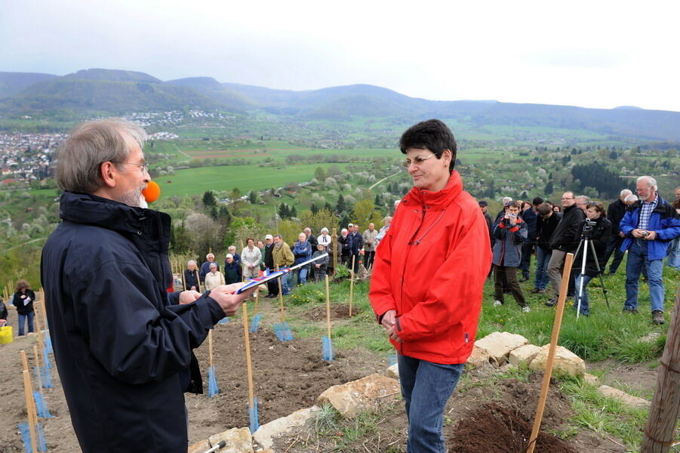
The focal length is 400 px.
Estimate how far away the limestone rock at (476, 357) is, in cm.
404.7
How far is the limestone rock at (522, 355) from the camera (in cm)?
412.3
